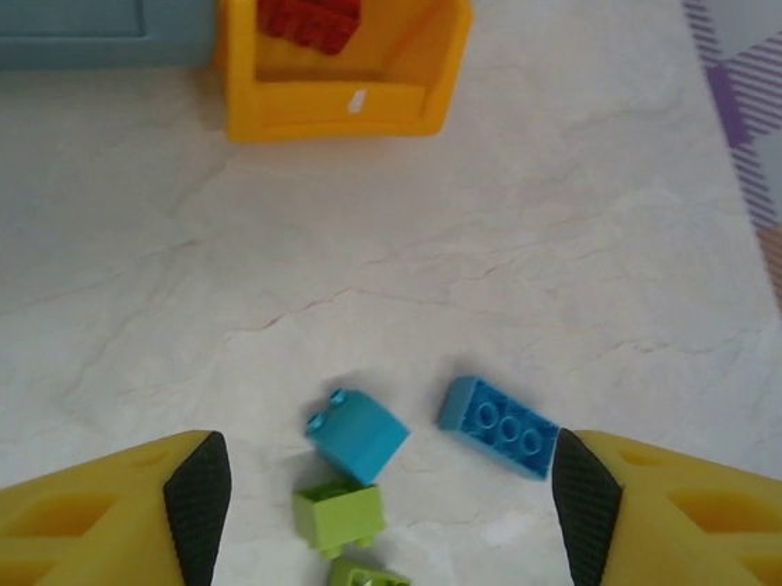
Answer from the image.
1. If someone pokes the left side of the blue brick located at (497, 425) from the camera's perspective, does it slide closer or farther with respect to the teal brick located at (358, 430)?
Farther.
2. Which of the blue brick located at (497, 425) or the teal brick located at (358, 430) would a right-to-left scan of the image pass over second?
The teal brick.
